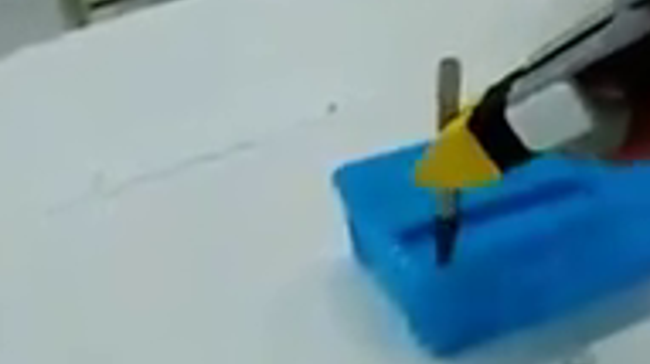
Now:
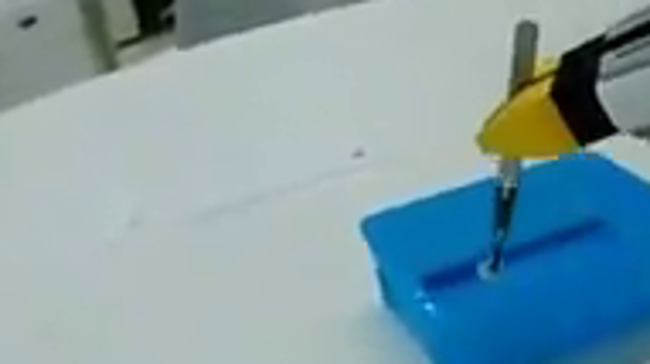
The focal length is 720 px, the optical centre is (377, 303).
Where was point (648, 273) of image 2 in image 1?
[632, 233]
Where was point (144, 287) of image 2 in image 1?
[107, 242]
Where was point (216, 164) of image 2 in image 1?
[184, 119]
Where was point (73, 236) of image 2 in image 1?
[36, 191]
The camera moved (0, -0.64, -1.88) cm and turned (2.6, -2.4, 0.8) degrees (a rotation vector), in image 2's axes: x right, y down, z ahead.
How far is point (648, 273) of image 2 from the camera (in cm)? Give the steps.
In image 1: (632, 233)
Lens distortion: too large to triangulate
Depth by eye: about 36.3 cm
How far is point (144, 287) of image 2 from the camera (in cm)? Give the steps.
In image 1: (107, 242)
Lens distortion: too large to triangulate
Depth by eye: about 49.9 cm
